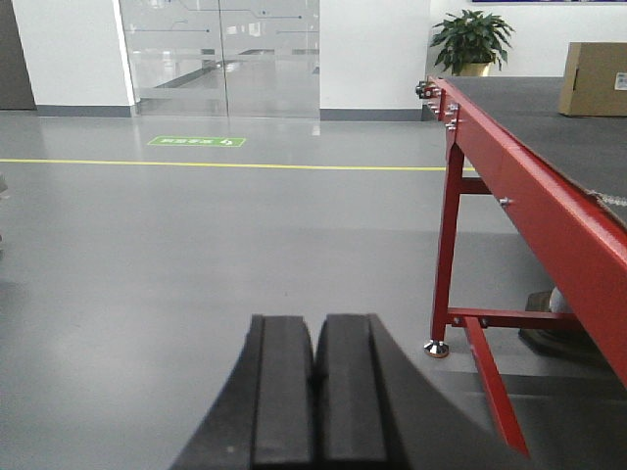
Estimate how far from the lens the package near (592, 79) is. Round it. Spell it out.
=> One hundred five centimetres
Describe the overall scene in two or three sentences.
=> This is an indoor space with a smooth grey floor, and a red-framed conveyor or table with a dark top runs along the right side. A cardboard box rests on the dark top, and a leafy potted plant stands near its far end. White wall sections and glass panels are in the background, and dark gripper fingers are visible at the bottom.
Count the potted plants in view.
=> One potted plant
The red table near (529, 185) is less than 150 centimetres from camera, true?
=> Yes
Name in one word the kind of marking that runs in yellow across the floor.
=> Line
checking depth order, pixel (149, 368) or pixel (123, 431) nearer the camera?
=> Pixel (123, 431)
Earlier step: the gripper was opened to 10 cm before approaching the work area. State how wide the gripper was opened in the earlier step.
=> The gripper was opened to 10 cm.
